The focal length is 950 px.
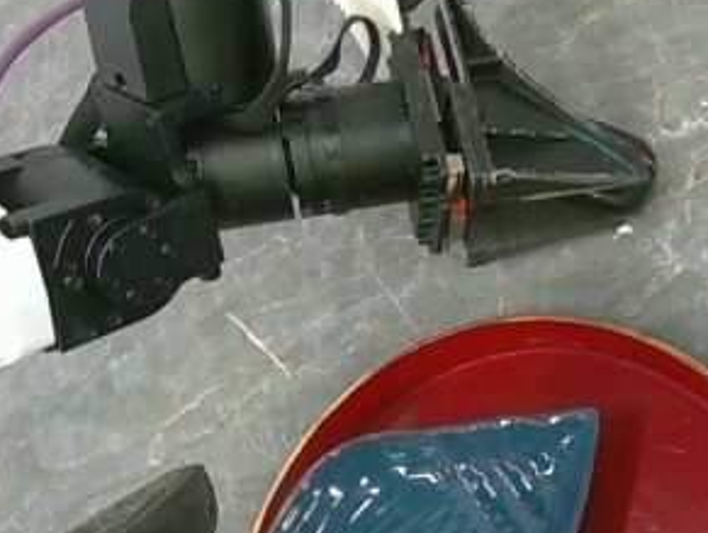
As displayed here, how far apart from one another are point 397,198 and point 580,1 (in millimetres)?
179

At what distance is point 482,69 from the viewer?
1.414 feet

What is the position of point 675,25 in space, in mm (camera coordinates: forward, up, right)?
(489, 126, 167)

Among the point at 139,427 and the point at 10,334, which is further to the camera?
the point at 139,427

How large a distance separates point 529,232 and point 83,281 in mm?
204

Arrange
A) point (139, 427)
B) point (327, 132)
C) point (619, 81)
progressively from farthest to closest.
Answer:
point (139, 427)
point (619, 81)
point (327, 132)

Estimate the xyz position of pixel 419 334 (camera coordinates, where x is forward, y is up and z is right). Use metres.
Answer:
(0.514, -0.037, 0.036)

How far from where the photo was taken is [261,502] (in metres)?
0.536

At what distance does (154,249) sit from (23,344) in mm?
60

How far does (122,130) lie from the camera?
1.361 feet

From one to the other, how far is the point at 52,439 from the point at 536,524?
37.3 centimetres

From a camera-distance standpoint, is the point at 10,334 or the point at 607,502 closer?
the point at 10,334

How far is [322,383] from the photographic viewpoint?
1.773ft

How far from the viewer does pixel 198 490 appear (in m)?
0.145

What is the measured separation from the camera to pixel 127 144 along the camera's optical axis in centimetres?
41.6

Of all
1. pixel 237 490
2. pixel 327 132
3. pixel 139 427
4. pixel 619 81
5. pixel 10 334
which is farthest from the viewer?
pixel 139 427

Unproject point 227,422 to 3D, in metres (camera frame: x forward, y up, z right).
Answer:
(0.572, -0.093, -0.073)

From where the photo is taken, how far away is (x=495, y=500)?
42.6 cm

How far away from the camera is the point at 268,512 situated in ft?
1.628

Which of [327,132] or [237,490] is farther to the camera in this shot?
[237,490]

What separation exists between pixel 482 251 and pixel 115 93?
0.587 feet

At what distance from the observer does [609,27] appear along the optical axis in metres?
0.512

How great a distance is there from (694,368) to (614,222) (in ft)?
0.328
